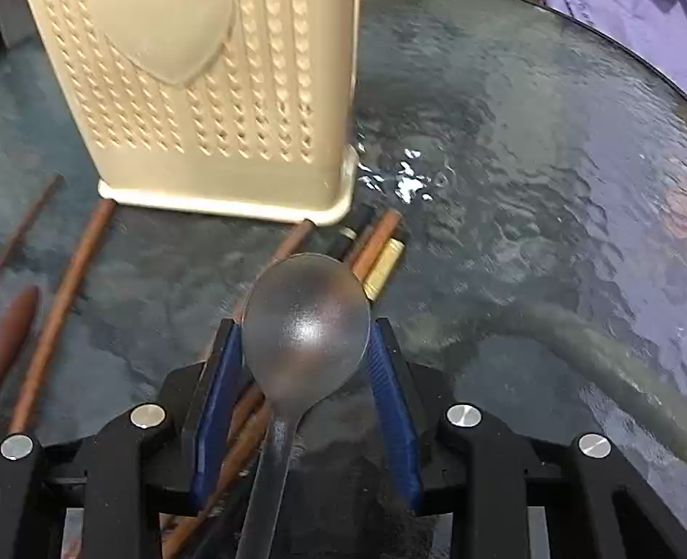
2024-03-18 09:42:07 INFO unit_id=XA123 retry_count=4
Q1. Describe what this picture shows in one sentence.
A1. A black gripper with blue pads is around a spoon above a textured glass surface, with several thin sticks and a cream container nearby.

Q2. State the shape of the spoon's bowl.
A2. The spoon's bowl is rounded, close to a circle.

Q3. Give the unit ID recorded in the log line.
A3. The unit ID is XA123.

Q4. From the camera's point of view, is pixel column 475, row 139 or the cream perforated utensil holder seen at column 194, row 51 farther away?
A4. pixel column 475, row 139

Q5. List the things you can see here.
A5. There is a spoon, a cream container, several thin brown and black sticks, a textured glass surface and a black gripper with blue pads.

